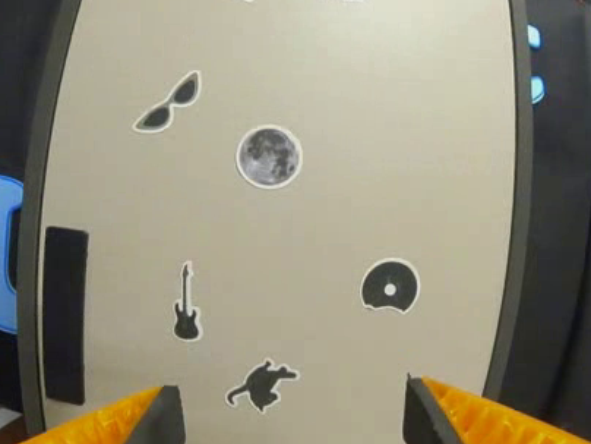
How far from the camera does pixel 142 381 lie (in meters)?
0.33

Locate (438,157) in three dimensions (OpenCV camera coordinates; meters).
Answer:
(0.106, -0.054, 0.343)

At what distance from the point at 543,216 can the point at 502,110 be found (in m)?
0.87

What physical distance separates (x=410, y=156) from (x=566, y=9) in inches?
44.22

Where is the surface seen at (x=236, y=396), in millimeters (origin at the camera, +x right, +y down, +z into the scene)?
(-44, 151, 338)

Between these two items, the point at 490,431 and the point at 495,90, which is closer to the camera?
the point at 490,431

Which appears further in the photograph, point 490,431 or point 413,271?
point 413,271

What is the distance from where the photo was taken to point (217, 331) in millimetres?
334

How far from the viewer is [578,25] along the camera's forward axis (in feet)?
3.33

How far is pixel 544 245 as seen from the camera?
1070 mm

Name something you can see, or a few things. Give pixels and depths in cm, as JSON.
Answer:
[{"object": "dark flat handle", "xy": [66, 314], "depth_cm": 32.4}, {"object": "cabinet", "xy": [281, 224], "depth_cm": 33.5}]

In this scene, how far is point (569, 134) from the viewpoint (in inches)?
40.88

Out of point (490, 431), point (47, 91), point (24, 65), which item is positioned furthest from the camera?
point (24, 65)

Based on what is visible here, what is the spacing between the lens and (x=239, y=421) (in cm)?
33.9

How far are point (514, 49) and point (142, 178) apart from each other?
0.32 metres

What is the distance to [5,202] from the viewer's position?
750 millimetres

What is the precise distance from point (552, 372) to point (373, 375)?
2.936ft

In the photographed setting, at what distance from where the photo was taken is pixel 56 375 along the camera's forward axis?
1.064 ft
